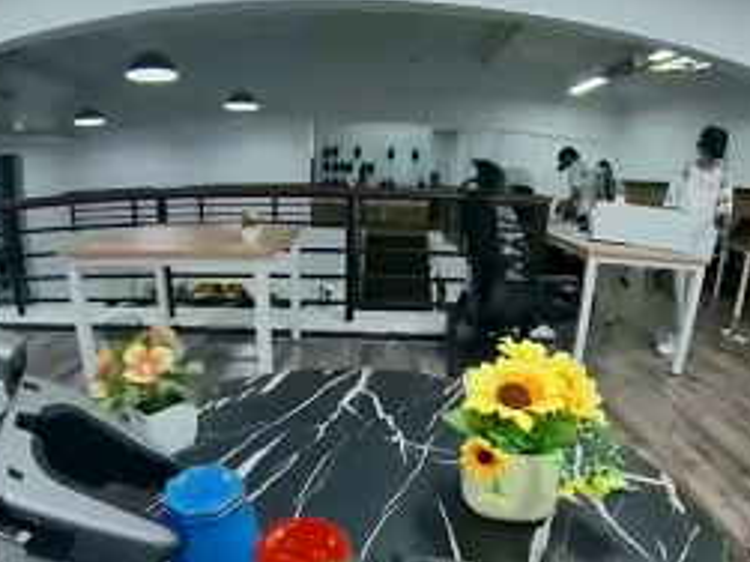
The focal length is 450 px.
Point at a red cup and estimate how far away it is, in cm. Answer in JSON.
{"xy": [303, 542], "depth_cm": 21.6}
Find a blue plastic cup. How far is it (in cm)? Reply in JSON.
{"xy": [210, 509], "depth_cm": 22.7}
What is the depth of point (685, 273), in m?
2.68
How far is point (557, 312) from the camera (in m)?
2.42
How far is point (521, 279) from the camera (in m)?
2.66
